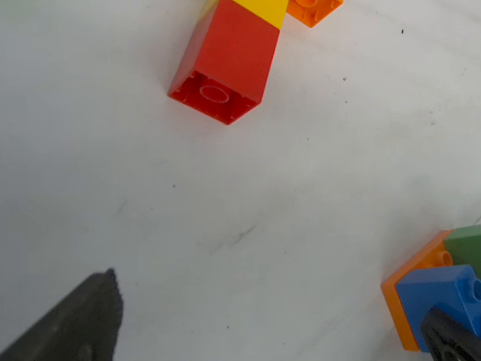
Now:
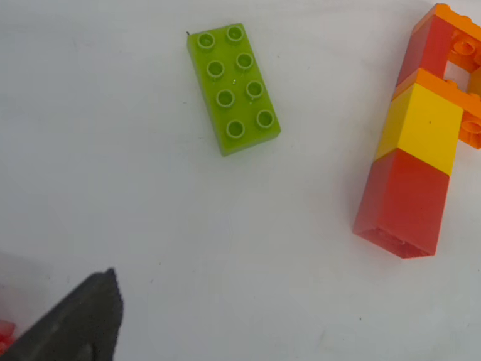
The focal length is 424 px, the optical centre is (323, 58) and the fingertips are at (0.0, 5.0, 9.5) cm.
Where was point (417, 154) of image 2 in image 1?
[245, 4]
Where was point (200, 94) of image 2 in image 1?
out of view
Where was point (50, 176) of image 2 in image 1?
out of view
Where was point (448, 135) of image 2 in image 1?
out of view
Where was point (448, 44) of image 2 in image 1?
out of view
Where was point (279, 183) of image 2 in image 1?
[67, 32]
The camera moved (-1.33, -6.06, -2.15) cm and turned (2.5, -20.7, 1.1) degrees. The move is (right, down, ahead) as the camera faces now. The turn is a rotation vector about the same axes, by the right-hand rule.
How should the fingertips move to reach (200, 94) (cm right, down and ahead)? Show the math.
Same point in image 1: out of view, so can't triangulate
Estimated depth ≈ 22.7 cm
Right of the camera = (x - centre x) × depth / focal length = (200 - 323) × 22.7 / 424 = -6.6 cm
Down from the camera = (y - centre y) × depth / focal length = (94 - 58) × 22.7 / 424 = 1.9 cm
From the fingertips = (right, down, depth) - fingertips = (-6.6, 1.9, 22.7) - (0.0, 5.0, 9.5) = (-6.6, -3.1, 13.2) cm
Is that point where the fingertips would close? no
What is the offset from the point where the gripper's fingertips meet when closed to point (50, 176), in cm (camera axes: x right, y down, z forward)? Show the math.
Same point in image 1: out of view, so can't triangulate
Estimated depth ≈ 19.0 cm
Right of the camera ≈ -12.3 cm
Down from the camera ≈ 5.0 cm
From the fingertips = (right, down, depth) - fingertips = (-12.3, 5.0, 19.0) - (0.0, 5.0, 9.5) = (-12.3, 0.0, 9.5) cm
Is that point where the fingertips would close? no
